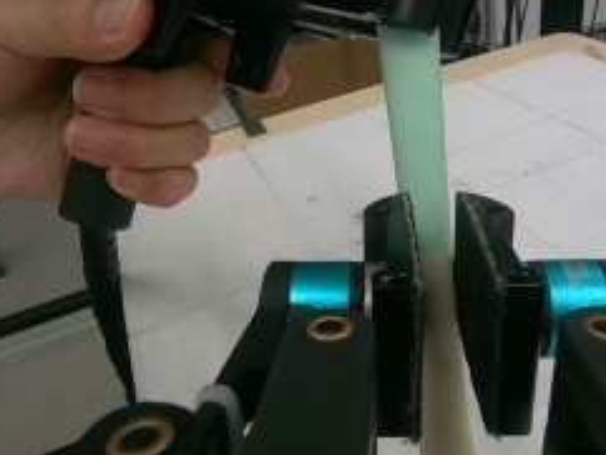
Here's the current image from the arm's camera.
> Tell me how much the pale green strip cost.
Can't tell from the photo.
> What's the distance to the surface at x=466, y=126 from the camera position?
475 mm
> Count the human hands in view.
One hand.
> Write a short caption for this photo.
A black gripper with blue parts is positioned around a pale green and beige strip while a hand holds a black handle nearby.
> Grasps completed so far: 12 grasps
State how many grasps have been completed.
12 grasps.
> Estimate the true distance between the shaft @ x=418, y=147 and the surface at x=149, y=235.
354 mm
